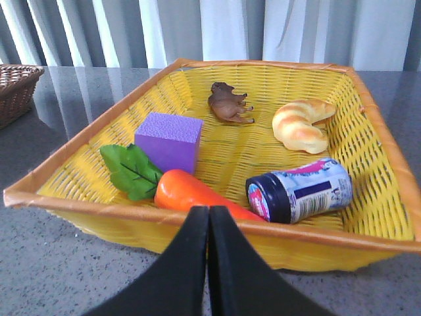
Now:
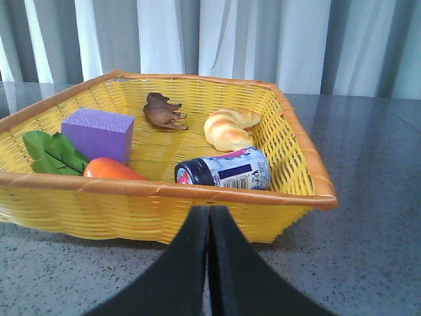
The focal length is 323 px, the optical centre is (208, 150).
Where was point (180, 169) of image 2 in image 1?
[252, 184]
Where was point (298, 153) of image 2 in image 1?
[386, 170]
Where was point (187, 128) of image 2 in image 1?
[253, 121]
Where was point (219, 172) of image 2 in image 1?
[295, 192]
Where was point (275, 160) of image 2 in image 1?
[356, 169]
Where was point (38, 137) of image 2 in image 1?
[114, 151]
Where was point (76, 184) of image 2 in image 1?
[155, 218]
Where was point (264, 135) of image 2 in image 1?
[340, 132]
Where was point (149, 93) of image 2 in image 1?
[214, 83]
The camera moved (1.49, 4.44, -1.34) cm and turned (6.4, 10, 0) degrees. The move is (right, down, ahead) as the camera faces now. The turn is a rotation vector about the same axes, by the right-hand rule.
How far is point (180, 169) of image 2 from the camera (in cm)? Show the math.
Match in image 1: (252, 184)
Lens distortion: small
Corrected for the turn = (252, 184) rotated by (-6.4, -10, 0) degrees = (196, 221)
Shift in y = 221 - 169 = 52 px
Pixels from centre = 221 - 150 = 71 px
Depth = (focal length × move down - pixels from centre × move ahead) / shift = (323 × 4.44 - 71 × (-1.34)) / 52 = (1434.12 - (-95.14)) / 52 = 1529.26 / 52 = 29.4 cm
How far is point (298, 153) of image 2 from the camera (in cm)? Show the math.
Match in image 1: (386, 170)
Lens distortion: small
Corrected for the turn = (386, 170) rotated by (-6.4, -10, 0) degrees = (320, 204)
Shift in y = 204 - 153 = 51 px
Pixels from centre = 204 - 150 = 54 px
Depth = (focal length × move down - pixels from centre × move ahead) / shift = (323 × 4.44 - 54 × (-1.34)) / 51 = (1434.12 - (-72.36)) / 51 = 1506.48 / 51 = 29.5 cm
